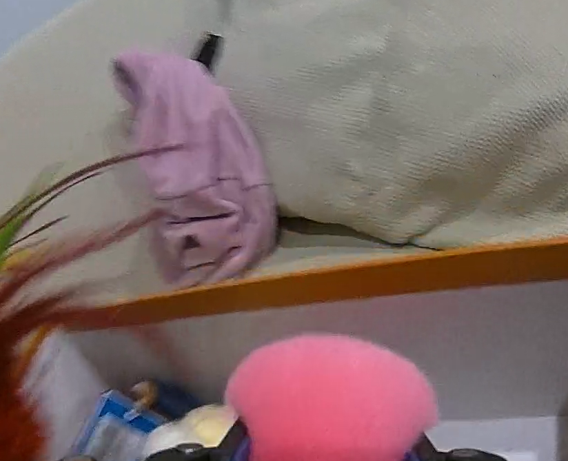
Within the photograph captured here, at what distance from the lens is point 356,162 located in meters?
0.321

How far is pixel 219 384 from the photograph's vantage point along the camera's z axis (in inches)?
9.85

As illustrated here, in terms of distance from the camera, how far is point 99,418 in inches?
9.25

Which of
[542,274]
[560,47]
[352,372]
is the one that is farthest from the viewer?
[560,47]

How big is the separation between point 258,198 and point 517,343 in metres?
0.236

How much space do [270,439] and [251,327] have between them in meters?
0.112

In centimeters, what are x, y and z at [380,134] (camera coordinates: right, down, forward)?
(5.8, -6.0, 30.9)

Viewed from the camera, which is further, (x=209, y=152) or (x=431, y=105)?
(x=209, y=152)

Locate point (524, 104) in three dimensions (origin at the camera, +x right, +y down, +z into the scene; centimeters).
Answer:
(12.7, -7.2, 25.2)

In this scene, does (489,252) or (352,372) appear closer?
(352,372)

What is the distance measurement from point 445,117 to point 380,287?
147mm

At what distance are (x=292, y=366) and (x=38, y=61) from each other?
17.78 inches

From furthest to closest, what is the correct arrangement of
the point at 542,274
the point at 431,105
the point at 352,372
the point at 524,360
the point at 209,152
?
the point at 209,152, the point at 431,105, the point at 524,360, the point at 542,274, the point at 352,372

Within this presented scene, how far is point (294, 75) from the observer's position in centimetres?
34.8

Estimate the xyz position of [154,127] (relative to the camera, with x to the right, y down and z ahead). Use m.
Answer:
(-0.096, -0.078, 0.373)

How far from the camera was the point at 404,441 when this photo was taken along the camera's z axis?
0.097 metres

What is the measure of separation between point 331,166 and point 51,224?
0.758ft

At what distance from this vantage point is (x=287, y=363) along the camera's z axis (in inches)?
4.52

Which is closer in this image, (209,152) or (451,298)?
(451,298)

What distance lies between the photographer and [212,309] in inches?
8.33

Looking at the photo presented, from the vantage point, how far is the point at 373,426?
0.098 metres

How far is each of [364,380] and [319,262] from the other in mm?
254

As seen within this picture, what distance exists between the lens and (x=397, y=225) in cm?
31.5
